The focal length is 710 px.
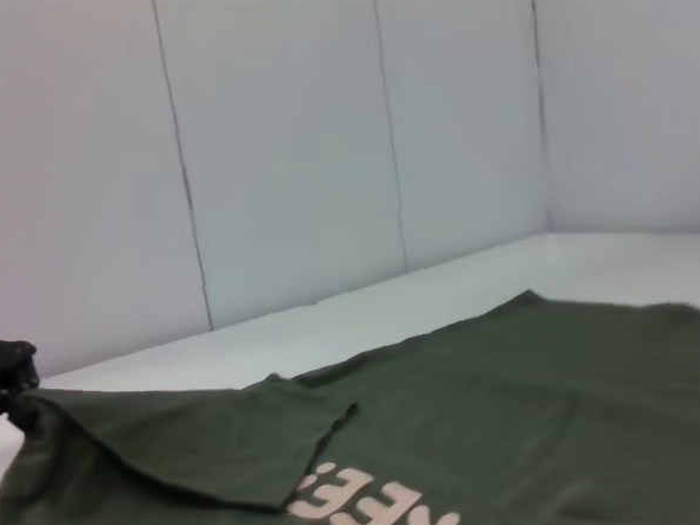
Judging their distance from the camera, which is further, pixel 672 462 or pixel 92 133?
pixel 92 133

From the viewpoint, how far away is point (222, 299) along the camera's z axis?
1050mm

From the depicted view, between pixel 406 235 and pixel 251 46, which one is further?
pixel 406 235

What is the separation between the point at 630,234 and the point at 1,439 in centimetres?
104.5

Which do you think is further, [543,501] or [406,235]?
[406,235]

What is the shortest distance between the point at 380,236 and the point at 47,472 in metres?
0.77

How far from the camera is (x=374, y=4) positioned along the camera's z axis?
1.17m

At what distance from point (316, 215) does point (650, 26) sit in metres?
0.63

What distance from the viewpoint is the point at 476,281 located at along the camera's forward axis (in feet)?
3.59

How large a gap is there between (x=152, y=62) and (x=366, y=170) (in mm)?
381

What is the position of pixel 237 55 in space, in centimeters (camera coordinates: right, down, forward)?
(-16.1, -29.7, 103.7)

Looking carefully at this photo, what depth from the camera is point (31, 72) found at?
0.88 metres

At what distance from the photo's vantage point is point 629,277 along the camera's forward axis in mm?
976

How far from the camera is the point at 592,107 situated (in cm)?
131.3

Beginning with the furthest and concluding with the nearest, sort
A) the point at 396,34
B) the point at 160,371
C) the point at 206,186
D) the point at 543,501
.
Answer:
the point at 396,34
the point at 206,186
the point at 160,371
the point at 543,501

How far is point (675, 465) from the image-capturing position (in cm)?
44.4

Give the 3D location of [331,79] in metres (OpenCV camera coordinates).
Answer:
(-0.030, -0.286, 1.131)

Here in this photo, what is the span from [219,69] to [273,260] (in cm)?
28.6

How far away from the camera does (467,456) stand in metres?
0.49

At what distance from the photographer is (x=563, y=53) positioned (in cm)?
133.8

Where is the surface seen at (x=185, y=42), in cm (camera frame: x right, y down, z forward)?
(-22.4, -30.1, 99.0)

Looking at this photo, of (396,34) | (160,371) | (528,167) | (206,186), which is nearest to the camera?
(160,371)

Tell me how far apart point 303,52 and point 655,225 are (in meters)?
0.68
